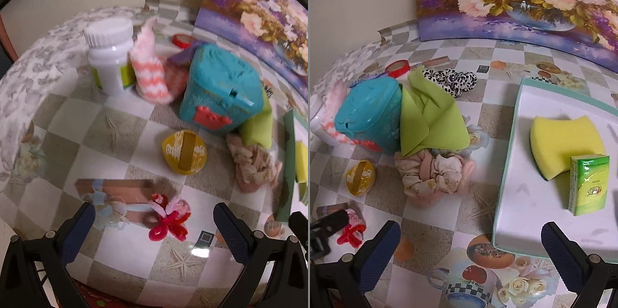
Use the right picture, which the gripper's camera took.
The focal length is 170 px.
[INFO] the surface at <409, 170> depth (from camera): 7.5 inches
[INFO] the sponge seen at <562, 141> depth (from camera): 6.7 inches
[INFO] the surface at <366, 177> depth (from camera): 7.8 inches
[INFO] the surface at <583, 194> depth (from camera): 5.4 inches
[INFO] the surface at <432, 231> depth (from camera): 6.9 inches
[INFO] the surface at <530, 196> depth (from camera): 7.0 inches
